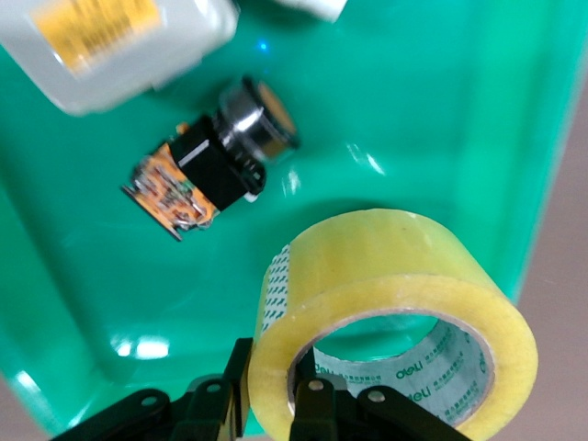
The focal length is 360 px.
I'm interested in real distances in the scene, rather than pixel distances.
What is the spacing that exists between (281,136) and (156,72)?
0.047 m

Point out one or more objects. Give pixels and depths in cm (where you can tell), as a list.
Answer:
- black-and-orange push button (216, 156): 13.3 cm
- tape (390, 317)

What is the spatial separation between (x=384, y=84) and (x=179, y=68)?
0.281 ft

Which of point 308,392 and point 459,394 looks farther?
point 459,394

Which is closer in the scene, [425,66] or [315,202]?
[425,66]

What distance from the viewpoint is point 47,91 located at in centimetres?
10.0

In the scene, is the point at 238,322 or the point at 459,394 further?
the point at 238,322

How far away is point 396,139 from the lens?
0.164 meters

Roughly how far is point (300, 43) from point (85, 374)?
222 millimetres

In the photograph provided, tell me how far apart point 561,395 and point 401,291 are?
264 millimetres

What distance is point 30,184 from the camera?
0.533 feet

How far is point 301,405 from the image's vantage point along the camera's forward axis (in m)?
0.105

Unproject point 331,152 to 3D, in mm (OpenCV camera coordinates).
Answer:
(16, -34, 165)

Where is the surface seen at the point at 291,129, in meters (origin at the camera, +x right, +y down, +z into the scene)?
(-0.002, -0.039, 0.146)

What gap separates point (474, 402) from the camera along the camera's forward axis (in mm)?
142

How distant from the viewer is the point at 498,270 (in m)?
0.182

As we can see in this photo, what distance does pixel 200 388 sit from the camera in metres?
0.118

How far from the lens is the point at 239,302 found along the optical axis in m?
0.205
